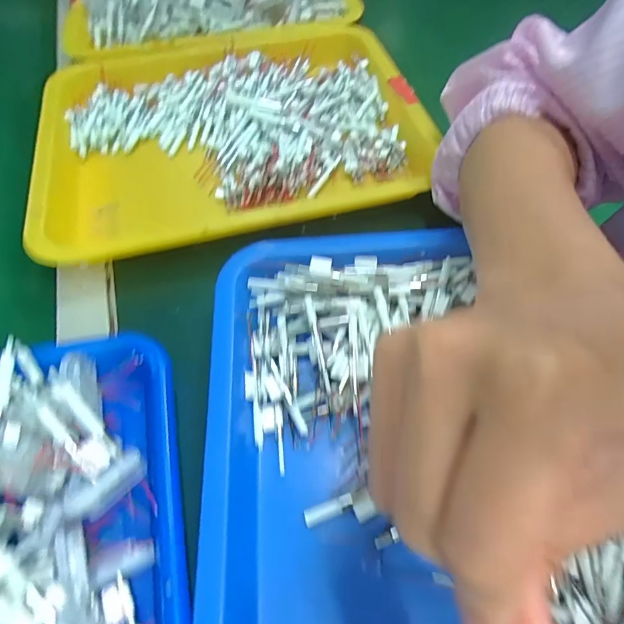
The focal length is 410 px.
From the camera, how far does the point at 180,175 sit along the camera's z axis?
1.224ft

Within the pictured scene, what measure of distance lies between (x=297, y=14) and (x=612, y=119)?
0.390 m

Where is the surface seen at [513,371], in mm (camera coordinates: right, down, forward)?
(41, 12, 84)

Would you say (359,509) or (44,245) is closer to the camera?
(359,509)

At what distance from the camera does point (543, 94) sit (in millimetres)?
230

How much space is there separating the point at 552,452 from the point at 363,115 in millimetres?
376

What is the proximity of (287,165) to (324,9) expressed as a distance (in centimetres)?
23.3

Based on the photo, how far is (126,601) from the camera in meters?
0.199

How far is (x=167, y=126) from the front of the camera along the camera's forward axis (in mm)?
396

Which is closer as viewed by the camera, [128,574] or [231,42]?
[128,574]

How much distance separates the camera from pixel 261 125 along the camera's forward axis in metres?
0.373

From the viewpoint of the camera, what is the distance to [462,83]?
28.8 cm

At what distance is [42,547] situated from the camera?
0.611 feet

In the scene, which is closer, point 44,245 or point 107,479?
point 107,479

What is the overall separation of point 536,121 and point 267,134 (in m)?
0.216

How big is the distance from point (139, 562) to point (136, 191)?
0.288m

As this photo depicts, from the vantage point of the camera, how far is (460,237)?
11.48 inches

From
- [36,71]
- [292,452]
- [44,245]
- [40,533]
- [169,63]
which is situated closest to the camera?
[40,533]

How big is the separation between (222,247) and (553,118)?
233mm

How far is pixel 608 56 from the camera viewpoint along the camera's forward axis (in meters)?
0.195

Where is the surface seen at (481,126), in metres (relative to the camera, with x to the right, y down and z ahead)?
(0.103, -0.113, 0.251)

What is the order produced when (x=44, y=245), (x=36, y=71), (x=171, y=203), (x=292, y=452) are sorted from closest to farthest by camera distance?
1. (x=292, y=452)
2. (x=44, y=245)
3. (x=171, y=203)
4. (x=36, y=71)

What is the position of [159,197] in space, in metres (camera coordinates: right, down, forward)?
(-0.133, -0.100, 0.361)
